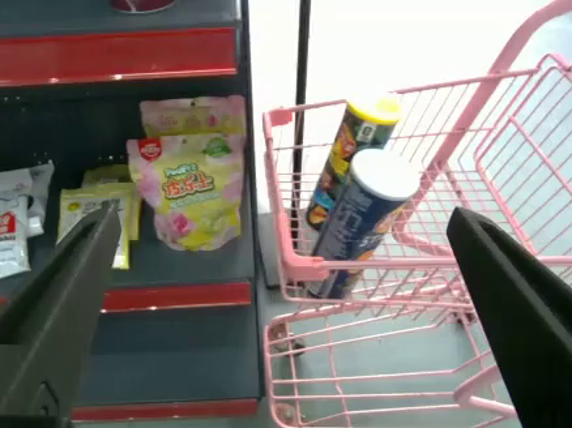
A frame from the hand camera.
To get to the yellow lid at pixel x=376, y=110, what vertical direction in the photo does the white lid at pixel x=385, y=175 need to move in? Answer: Up.
left or right: which way should the white lid at pixel x=385, y=175 move to be centred horizontally in the shot? Answer: Left.
Looking at the gripper camera image, is the white lid at pixel x=385, y=175 narrower than 0.04 meters? Return a boolean. Answer: False
